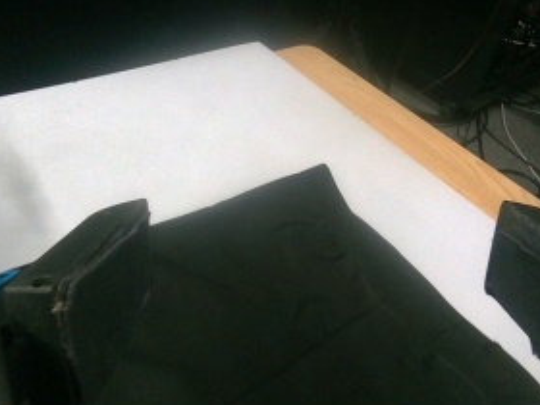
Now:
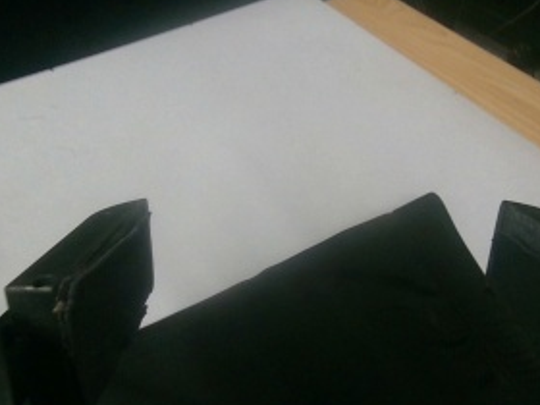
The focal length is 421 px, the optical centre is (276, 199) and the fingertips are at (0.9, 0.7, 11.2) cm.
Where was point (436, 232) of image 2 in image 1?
[323, 187]
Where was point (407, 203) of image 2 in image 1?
[305, 170]
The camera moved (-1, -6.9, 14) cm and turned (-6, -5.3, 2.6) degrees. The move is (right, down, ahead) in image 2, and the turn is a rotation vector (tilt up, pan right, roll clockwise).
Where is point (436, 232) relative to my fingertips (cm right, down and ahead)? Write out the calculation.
In image 1: (323, 187)
Lens distortion: small
Corrected for the turn = (323, 187) rotated by (6, 5.3, -2.6) degrees = (362, 139)
Parallax in y = 139 - 232 = -93 px
Pixels from centre = 139 - 199 = -60 px
Depth = (focal length * move down - pixels from centre * move ahead) / parallax = (421 * (-6.9) - (-60) * 14) / (-93) = (-2904.9 - (-840)) / (-93) = -2064.9 / (-93) = 22.2 cm
Right of the camera = (x - centre x) * depth / focal length = (436 - 276) * 22.2 / 421 = 8.4 cm
Down from the camera = (y - centre y) * depth / focal length = (232 - 199) * 22.2 / 421 = 1.7 cm
From the fingertips = (right, down, depth) - fingertips = (8.4, 1.7, 22.2) - (0.9, 0.7, 11.2) = (7.5, 1.0, 11.0) cm
Between the fingers? no
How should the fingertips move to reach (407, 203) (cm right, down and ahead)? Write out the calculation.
In image 1: (305, 170)
Lens distortion: small
Corrected for the turn = (305, 170) rotated by (6, 5.3, -2.6) degrees = (343, 122)
Parallax in y = 122 - 203 = -81 px
Pixels from centre = 122 - 199 = -77 px
Depth = (focal length * move down - pixels from centre * move ahead) / parallax = (421 * (-6.9) - (-77) * 14) / (-81) = (-2904.9 - (-1078)) / (-81) = -1826.9 / (-81) = 22.6 cm
Right of the camera = (x - centre x) * depth / focal length = (407 - 276) * 22.6 / 421 = 7.0 cm
Down from the camera = (y - centre y) * depth / focal length = (203 - 199) * 22.6 / 421 = 0.2 cm
From the fingertips = (right, down, depth) - fingertips = (7.0, 0.2, 22.6) - (0.9, 0.7, 11.2) = (6.1, -0.5, 11.4) cm
Between the fingers? no
